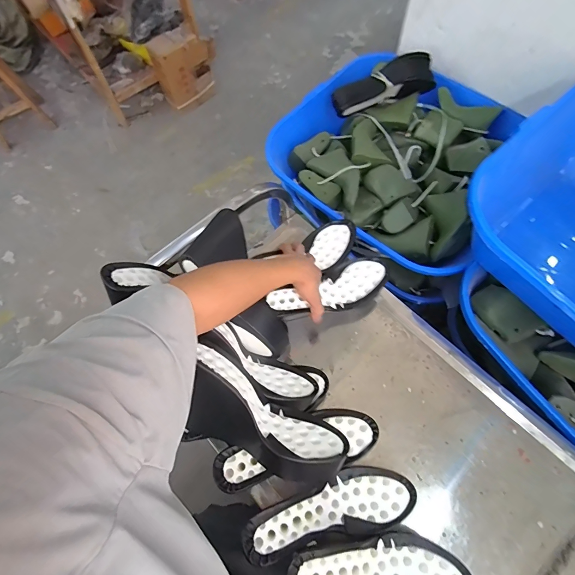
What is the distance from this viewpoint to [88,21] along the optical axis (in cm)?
201.2

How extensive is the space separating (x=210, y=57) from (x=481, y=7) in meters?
1.370

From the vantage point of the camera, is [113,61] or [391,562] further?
[113,61]

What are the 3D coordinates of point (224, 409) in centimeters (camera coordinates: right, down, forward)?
(-9.3, 18.0, 52.9)

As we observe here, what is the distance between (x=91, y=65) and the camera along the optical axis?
69.41 inches

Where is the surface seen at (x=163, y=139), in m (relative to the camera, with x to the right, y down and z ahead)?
(-0.690, -0.824, 2.011)

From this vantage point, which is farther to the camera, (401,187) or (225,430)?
(401,187)

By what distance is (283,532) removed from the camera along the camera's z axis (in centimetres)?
47.9

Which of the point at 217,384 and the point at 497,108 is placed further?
the point at 497,108

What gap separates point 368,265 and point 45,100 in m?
2.357

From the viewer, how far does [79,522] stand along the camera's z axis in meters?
0.195

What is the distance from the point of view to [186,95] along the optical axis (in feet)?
6.332

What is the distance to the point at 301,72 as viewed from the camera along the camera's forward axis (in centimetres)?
208.7

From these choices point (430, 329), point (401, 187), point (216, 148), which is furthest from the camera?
point (216, 148)

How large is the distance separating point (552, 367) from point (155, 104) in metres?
2.266

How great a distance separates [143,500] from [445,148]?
94.0 cm

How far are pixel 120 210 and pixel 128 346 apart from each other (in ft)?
5.511

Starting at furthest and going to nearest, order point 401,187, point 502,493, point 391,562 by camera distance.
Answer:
point 401,187 → point 502,493 → point 391,562

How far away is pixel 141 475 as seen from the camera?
0.884 ft

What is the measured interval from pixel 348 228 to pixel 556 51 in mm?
618

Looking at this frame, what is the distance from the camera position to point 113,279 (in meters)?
0.502

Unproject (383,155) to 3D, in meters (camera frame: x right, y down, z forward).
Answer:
(0.242, -0.334, 0.912)

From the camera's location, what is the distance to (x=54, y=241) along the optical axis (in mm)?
1749
